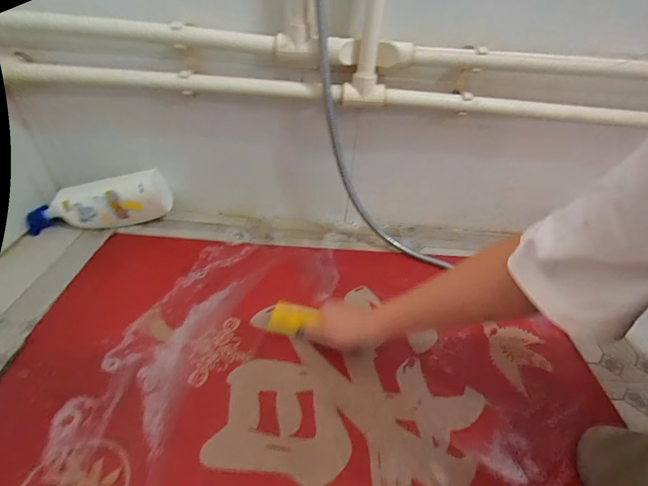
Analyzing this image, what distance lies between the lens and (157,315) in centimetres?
50.1

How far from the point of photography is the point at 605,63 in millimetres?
514

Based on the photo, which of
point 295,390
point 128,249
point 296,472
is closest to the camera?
point 296,472

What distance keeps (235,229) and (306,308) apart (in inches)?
10.65

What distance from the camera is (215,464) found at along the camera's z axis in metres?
0.36

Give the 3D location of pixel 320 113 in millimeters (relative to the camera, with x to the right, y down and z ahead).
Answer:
(-6, -219, 558)

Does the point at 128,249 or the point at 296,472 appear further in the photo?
the point at 128,249

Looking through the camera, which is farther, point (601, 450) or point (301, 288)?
point (301, 288)

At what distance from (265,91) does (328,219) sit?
0.30m

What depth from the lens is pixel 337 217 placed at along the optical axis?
73.5 centimetres

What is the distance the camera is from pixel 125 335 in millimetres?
470

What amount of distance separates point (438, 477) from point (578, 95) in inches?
24.51

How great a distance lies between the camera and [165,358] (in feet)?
1.48

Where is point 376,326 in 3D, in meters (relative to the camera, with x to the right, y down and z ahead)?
(0.064, 0.102, 0.401)

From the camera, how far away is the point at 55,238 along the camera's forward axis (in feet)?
2.09

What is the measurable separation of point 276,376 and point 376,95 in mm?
439

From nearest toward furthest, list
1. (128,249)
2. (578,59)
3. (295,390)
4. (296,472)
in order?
(296,472), (295,390), (578,59), (128,249)

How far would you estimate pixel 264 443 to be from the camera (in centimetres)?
37.9

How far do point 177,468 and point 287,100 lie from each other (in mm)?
515

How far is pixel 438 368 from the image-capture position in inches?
18.52

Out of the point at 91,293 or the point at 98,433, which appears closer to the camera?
the point at 98,433

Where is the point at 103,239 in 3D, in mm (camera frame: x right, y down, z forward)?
(-404, -7, 604)

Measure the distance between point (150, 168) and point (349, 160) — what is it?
398 millimetres
